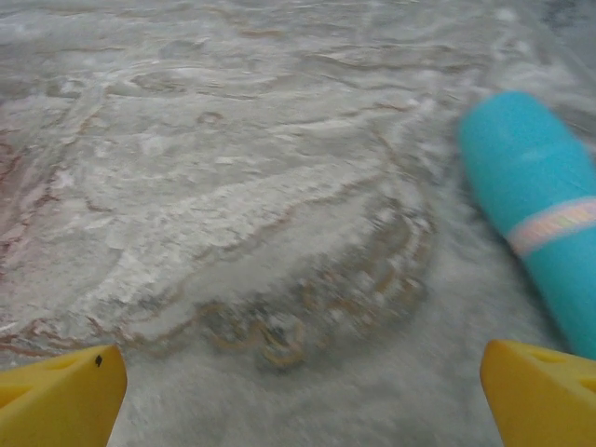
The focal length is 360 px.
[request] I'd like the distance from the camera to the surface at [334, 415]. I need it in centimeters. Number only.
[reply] 13.3
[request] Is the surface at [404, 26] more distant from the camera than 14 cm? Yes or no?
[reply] Yes
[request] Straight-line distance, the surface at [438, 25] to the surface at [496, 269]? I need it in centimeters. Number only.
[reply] 19.4
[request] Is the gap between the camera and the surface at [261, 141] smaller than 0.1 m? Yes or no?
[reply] No
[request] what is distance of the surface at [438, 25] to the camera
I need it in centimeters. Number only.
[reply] 26.2
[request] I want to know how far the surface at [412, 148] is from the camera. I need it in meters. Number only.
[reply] 0.201
